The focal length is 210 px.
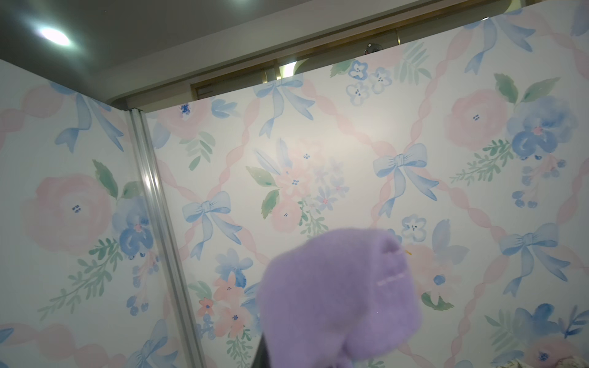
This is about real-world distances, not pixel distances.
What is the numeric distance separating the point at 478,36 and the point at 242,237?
0.788m

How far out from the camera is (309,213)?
58.2 cm

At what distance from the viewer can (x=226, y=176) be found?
0.587 metres

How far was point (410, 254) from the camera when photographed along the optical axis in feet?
1.864

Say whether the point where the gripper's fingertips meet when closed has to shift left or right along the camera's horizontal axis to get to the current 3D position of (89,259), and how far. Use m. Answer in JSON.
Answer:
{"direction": "left", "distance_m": 0.376}

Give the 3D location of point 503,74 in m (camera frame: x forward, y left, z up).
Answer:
(0.521, -0.540, 0.271)

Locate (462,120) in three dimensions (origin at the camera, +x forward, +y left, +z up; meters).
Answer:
(0.538, -0.450, 0.168)

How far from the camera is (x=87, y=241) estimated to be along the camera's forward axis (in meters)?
0.390

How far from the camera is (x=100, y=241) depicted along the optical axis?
0.416 meters

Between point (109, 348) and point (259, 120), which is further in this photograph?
point (259, 120)

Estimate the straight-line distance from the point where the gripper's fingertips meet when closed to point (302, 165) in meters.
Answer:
0.497

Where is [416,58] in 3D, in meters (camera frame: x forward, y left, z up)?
(0.536, -0.329, 0.318)

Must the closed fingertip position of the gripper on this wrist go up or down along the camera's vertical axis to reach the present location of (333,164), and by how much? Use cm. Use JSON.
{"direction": "up", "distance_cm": 11.3}

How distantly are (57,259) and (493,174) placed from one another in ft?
3.112

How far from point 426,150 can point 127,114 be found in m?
0.803

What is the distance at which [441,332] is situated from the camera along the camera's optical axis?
1.874 ft

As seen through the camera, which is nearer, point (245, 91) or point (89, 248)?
point (89, 248)

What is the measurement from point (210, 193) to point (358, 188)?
41.8 cm

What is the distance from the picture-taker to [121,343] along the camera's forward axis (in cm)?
41.6

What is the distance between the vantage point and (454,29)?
0.522 metres

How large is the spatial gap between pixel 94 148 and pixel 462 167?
0.884m

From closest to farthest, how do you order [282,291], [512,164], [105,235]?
[282,291], [105,235], [512,164]

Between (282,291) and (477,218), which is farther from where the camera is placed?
(477,218)

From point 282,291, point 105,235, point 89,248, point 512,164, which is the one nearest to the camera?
point 282,291

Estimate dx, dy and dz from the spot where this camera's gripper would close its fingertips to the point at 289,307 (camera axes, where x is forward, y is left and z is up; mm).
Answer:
(-17, 0, 10)

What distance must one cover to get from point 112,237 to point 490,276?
0.938 metres

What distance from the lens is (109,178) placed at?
0.464 meters
